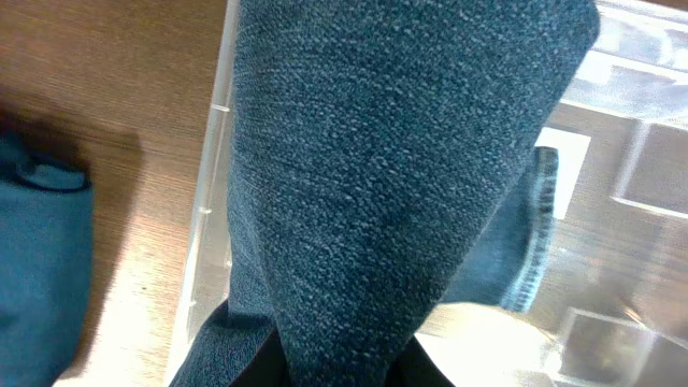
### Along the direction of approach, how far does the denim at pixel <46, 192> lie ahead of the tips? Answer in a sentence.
The along-axis distance from the fingertips to the denim at pixel <46, 192> works out to 16.3 cm.

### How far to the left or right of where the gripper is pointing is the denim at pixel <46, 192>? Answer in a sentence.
The arm's lateral step to align the jaws with the denim at pixel <46, 192> is 22.4 cm to the left.

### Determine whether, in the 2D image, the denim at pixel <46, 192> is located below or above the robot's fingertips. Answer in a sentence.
In the 2D image, the denim at pixel <46, 192> is above the robot's fingertips.

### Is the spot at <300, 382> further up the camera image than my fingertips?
No.

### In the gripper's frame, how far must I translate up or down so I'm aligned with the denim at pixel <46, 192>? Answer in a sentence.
In the end effector's frame, the vertical correction needed to align with the denim at pixel <46, 192> is 4.1 cm down.

